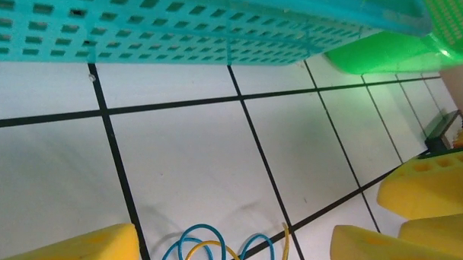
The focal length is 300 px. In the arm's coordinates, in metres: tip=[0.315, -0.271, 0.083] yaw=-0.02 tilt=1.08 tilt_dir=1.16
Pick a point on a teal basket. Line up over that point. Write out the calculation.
Teal basket: pixel (229, 4)
Where the gripper would land: (146, 257)
Error right in the picture ≈ -0.010 m (as if seen from straight overhead; perspective puts the point's pixel right of the landing spot)
Error up in the picture ≈ 0.090 m
Picture right, in the arm's axes = (cos(yaw), sin(yaw)) = (cos(-0.02), sin(-0.02)) = (1.000, -0.020)
Picture up, in the arm's axes = (-sin(yaw), cos(yaw)) = (0.020, 1.000)
Move = error right × picture right + error up × picture up = -0.010 × (1.000, -0.020) + 0.090 × (0.020, 1.000) = (-0.008, 0.090) m
Goal = tip + move = (0.315, -0.271) + (-0.008, 0.090) = (0.307, -0.181) m
Distance to move = √((-0.008)² + 0.090²) = 0.090 m
Lined up to begin with (within 0.02 m)? 0.090 ≥ 0.02, so no
